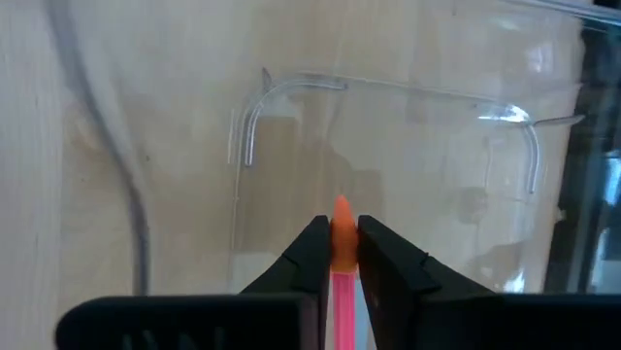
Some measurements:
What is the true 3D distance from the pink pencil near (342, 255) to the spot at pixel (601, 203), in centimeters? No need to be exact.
About 17 centimeters

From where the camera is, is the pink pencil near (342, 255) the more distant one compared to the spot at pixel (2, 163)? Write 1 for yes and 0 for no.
0

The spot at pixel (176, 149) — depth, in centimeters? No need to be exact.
About 13 centimeters

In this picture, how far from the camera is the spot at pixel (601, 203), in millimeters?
About 175 millimeters

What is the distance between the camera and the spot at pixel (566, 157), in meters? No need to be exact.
About 0.17 meters

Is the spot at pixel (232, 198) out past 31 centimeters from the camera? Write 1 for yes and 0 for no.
0

